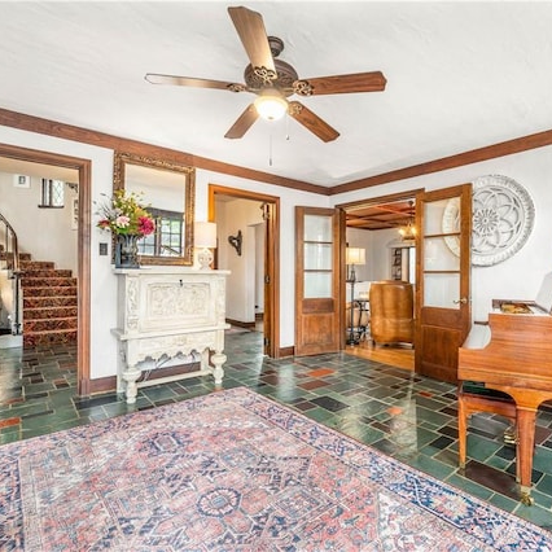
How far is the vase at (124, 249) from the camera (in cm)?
344.7
